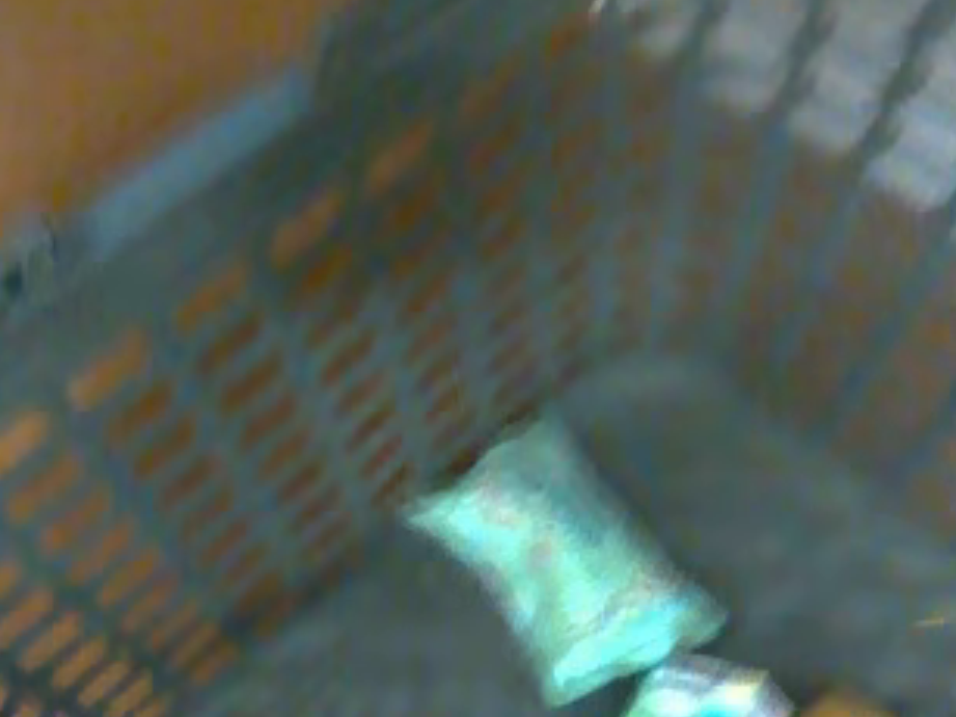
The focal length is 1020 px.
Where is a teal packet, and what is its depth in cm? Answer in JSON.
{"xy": [605, 609], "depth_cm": 40.4}
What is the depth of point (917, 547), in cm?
42.4
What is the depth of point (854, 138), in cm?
33.2
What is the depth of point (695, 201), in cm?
39.7
